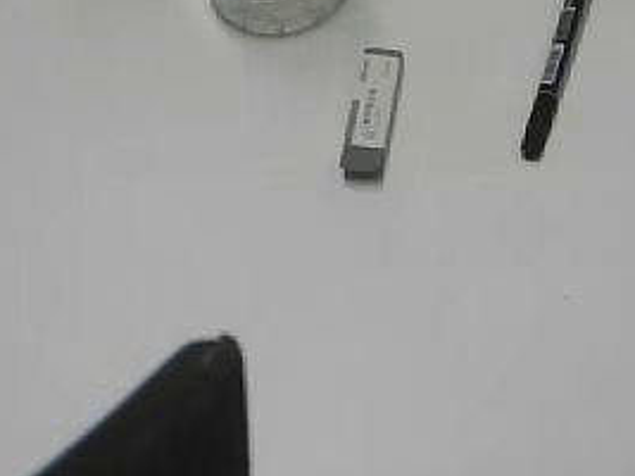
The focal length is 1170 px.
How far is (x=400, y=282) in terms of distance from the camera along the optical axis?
0.42m

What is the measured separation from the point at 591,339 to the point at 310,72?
0.16m

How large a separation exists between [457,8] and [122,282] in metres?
0.18

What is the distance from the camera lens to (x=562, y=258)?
16.42 inches

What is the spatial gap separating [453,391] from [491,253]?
0.06 m

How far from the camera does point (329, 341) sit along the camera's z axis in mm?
407

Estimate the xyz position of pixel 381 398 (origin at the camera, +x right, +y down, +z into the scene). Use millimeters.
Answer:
(22, 53, 395)

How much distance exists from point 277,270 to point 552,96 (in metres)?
0.13

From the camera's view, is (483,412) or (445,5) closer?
(483,412)

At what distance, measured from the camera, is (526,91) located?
1.503 ft

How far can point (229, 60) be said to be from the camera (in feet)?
1.57

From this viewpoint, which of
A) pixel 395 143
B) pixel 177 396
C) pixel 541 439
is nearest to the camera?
pixel 177 396

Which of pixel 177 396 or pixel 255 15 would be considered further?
pixel 255 15

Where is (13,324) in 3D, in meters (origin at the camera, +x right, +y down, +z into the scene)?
(-0.102, 0.028, 0.421)

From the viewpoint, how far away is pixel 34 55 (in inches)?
19.11

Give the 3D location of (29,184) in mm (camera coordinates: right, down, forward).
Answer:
(-105, -21, 452)

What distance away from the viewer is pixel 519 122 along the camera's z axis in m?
0.45

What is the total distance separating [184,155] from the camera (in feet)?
1.49

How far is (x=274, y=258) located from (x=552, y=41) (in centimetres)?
14.4

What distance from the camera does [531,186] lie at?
1.426 feet

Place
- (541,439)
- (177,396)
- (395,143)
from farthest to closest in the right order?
(395,143) → (541,439) → (177,396)

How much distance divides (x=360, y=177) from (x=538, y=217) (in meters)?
0.07
